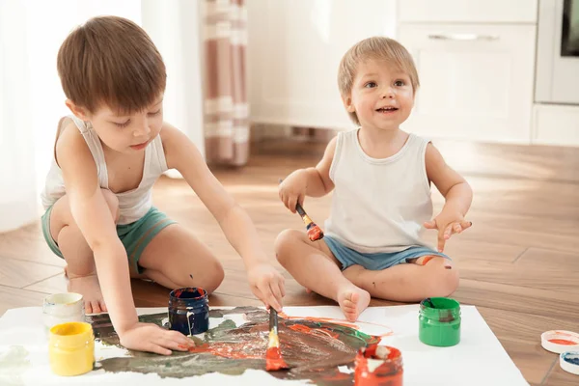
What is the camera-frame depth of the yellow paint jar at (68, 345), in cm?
99.0
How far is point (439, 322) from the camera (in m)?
1.073
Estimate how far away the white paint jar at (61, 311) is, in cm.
113.9
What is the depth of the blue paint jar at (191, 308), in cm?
112.1
